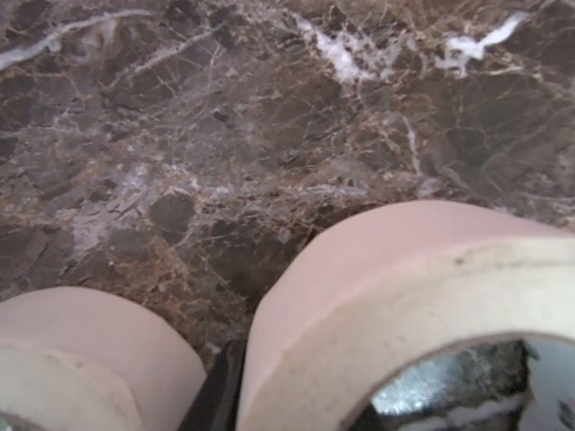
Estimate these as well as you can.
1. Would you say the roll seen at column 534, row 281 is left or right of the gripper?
Right
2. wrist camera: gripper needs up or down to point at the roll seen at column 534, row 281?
Up
